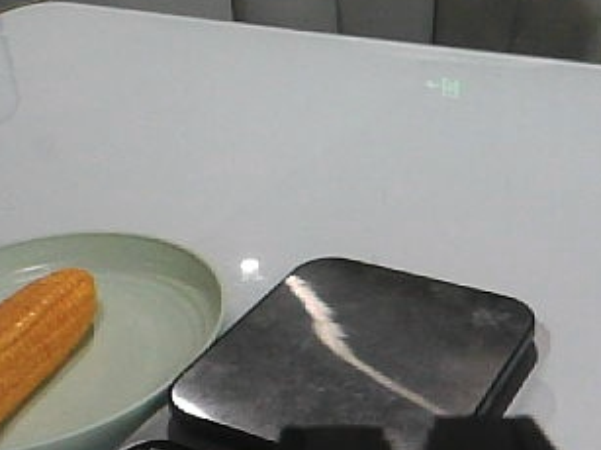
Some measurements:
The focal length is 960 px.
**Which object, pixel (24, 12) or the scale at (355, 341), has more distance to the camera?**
pixel (24, 12)

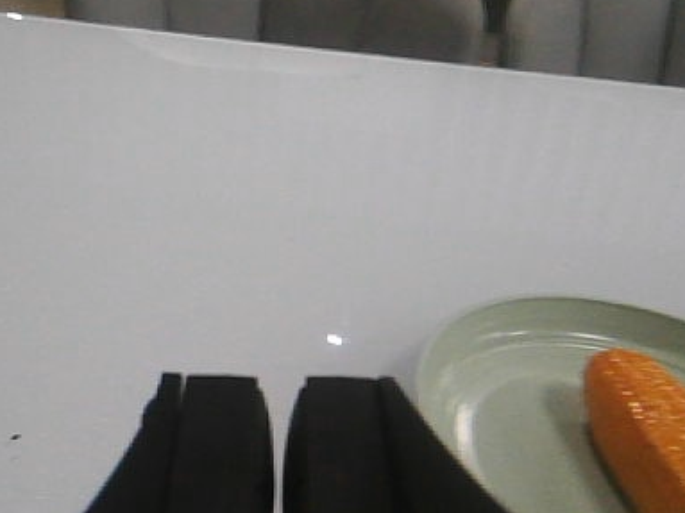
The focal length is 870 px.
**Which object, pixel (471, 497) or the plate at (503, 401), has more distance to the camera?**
plate at (503, 401)

